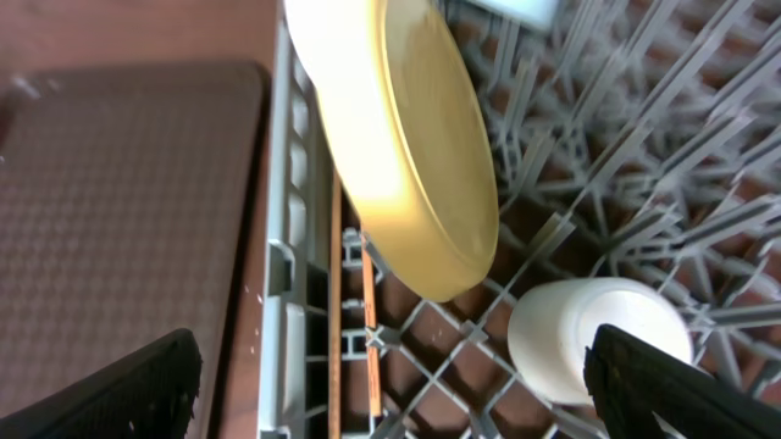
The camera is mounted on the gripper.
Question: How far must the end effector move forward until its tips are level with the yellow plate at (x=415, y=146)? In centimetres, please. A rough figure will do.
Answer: 8 centimetres

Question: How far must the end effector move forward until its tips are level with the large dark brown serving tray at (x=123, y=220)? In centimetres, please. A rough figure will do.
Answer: 25 centimetres

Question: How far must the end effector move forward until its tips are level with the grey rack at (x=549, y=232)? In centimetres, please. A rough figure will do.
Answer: 13 centimetres

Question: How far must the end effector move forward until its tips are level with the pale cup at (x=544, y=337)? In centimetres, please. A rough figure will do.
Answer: 8 centimetres

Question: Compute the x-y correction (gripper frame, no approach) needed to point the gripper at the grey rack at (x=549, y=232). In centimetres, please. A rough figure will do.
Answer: 9 centimetres right; 3 centimetres down

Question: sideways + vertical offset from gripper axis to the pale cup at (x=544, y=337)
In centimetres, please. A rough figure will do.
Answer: 8 centimetres right; 7 centimetres down

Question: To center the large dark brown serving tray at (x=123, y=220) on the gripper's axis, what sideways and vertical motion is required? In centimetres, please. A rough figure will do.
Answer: 24 centimetres left; 8 centimetres down

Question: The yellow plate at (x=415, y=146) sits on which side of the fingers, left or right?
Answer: right

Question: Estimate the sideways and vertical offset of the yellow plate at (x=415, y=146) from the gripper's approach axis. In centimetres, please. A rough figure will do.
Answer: 1 centimetre right; 3 centimetres up

